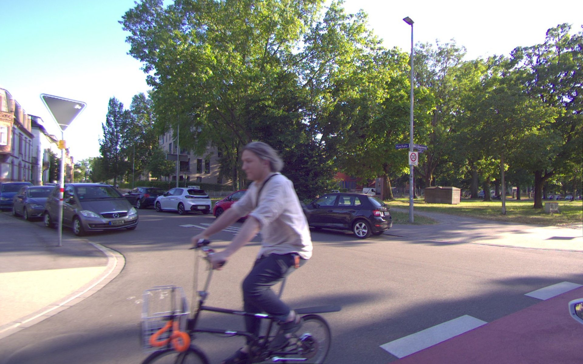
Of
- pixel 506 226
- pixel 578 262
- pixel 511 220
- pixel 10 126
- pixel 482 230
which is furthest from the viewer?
pixel 10 126

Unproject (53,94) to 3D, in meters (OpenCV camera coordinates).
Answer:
(-5.75, -2.06, 7.16)

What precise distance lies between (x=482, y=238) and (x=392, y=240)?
133 inches

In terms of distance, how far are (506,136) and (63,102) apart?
721 inches

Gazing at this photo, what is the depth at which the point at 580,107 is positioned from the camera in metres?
20.9

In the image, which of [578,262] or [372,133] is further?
[372,133]

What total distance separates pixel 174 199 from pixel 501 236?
1503 centimetres

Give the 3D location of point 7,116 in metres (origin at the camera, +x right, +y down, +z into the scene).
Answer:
(-33.73, -7.68, 35.20)

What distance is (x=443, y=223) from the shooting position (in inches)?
499

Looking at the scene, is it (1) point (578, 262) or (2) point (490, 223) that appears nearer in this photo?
(1) point (578, 262)

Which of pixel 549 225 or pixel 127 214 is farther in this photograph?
pixel 549 225

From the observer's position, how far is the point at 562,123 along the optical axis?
23122mm

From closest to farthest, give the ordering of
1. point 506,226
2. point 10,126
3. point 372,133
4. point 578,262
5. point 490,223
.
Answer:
point 578,262 < point 506,226 < point 490,223 < point 372,133 < point 10,126

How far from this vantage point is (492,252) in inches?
290

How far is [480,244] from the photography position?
865 centimetres

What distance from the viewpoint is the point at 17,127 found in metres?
42.1

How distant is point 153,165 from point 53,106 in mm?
40014

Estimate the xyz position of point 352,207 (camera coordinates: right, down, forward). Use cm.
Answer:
(197, 73, 996)

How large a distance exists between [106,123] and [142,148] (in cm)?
1917

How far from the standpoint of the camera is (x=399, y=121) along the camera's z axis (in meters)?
23.4

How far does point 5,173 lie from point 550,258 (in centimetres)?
5002

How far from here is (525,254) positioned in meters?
7.21

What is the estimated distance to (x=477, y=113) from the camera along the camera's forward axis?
1646 centimetres
